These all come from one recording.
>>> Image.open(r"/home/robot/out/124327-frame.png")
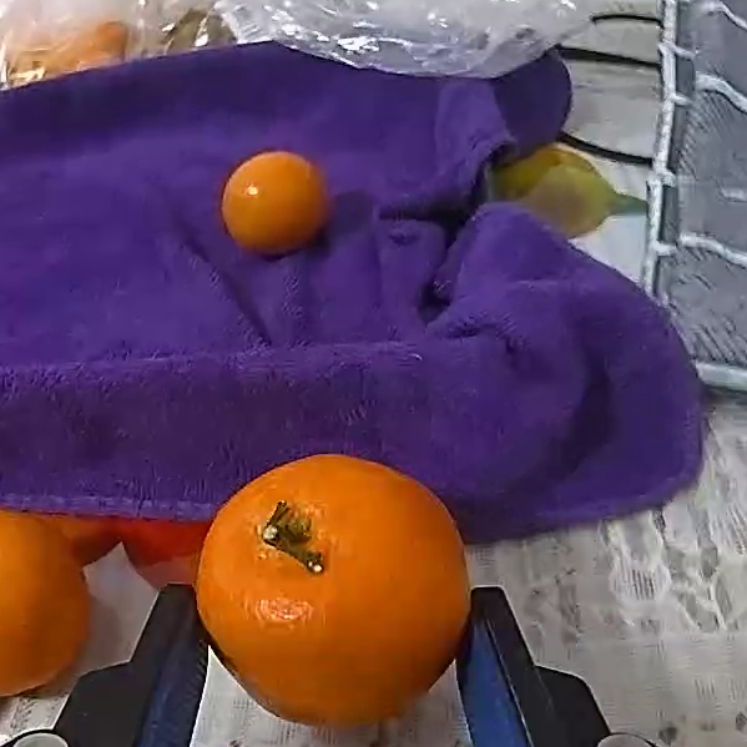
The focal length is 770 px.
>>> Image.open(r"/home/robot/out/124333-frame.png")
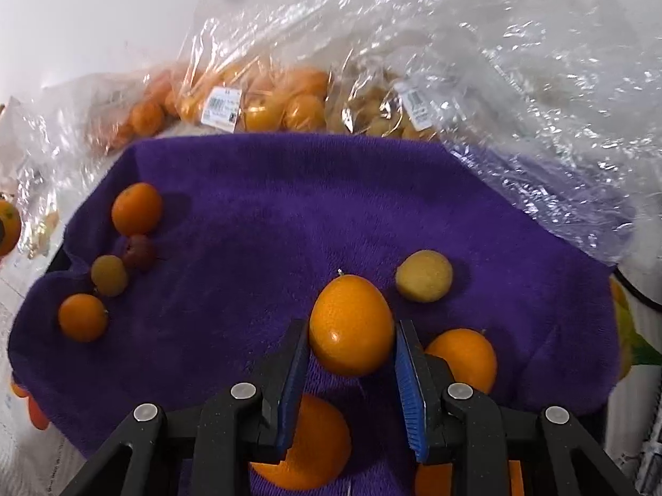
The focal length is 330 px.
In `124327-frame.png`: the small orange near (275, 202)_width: 3.2 cm.
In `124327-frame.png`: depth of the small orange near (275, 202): 21.8 cm.
